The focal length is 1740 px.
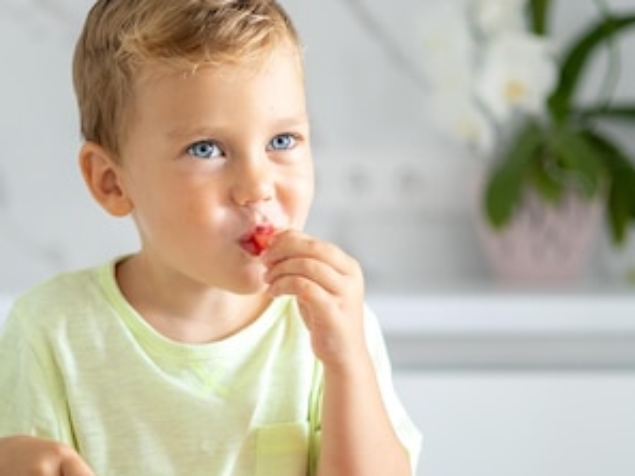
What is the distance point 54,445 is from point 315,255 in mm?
259

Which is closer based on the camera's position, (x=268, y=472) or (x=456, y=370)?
(x=268, y=472)

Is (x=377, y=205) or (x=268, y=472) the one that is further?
(x=377, y=205)

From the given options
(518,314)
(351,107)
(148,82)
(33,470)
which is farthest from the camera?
(351,107)

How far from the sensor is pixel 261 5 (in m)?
1.42

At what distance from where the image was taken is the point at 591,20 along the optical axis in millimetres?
3115

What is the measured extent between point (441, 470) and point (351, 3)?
93 centimetres

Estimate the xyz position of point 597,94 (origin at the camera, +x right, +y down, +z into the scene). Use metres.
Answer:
(0.50, -0.25, 3.11)

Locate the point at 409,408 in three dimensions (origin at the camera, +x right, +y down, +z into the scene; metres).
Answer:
(0.13, 0.25, 2.53)

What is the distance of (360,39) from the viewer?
10.1 ft

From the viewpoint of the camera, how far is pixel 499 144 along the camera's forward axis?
3.07m

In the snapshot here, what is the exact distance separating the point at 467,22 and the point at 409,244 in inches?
16.1

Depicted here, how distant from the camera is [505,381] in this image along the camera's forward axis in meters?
2.56

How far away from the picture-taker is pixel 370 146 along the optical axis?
308 cm

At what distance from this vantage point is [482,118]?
2925 mm

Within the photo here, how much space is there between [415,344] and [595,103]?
0.75 m

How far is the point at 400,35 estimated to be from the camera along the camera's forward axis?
3074mm

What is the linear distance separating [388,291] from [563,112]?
444mm

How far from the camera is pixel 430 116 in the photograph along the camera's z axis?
3048mm

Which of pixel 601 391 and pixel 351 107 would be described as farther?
pixel 351 107

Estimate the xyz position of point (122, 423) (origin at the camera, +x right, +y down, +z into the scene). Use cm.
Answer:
(-17, 16, 150)

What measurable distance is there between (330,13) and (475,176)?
385mm

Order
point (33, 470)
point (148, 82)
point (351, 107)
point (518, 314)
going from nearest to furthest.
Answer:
point (33, 470) < point (148, 82) < point (518, 314) < point (351, 107)
